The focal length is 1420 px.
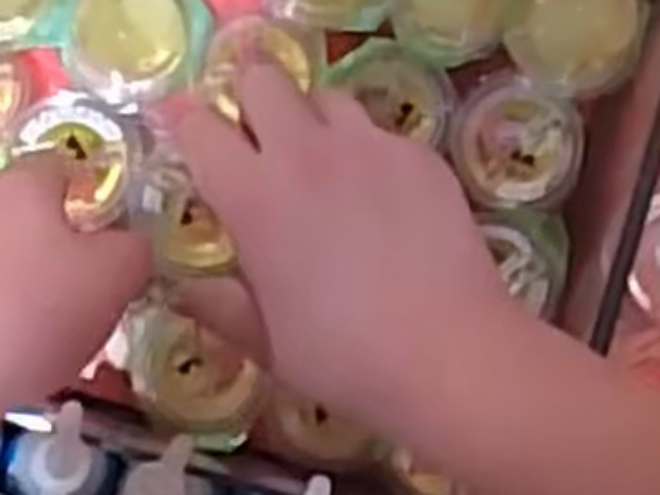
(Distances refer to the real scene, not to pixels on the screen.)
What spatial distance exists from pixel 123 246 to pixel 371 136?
0.330 feet

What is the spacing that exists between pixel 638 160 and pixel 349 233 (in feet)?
0.509

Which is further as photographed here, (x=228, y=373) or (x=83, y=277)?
(x=228, y=373)

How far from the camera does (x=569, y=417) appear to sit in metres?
0.434

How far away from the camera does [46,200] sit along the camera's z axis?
43.7cm

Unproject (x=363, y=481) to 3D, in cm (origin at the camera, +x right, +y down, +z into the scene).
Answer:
(1.4, 9.6, 59.3)

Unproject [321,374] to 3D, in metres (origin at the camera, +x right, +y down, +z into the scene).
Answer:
(-0.003, 0.042, 0.475)

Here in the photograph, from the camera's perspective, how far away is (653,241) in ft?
1.861

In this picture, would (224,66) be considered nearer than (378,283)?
No

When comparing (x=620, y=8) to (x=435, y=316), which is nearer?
(x=435, y=316)

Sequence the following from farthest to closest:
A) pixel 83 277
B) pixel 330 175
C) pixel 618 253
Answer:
1. pixel 618 253
2. pixel 330 175
3. pixel 83 277

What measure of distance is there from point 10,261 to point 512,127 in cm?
25.9

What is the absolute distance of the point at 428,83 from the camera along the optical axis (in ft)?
1.939

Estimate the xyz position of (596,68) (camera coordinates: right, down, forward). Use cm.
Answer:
(11.3, -7.6, 60.0)

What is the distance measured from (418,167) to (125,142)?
0.488 feet

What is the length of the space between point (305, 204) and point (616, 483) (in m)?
0.134

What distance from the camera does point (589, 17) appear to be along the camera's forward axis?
22.86 inches

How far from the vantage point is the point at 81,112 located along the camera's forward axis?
575 millimetres

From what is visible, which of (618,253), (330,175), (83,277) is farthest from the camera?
(618,253)

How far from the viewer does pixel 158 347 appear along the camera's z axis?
0.588 metres

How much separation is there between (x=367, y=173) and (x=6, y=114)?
6.99 inches

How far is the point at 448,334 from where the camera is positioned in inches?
17.74

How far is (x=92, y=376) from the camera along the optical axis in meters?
0.609
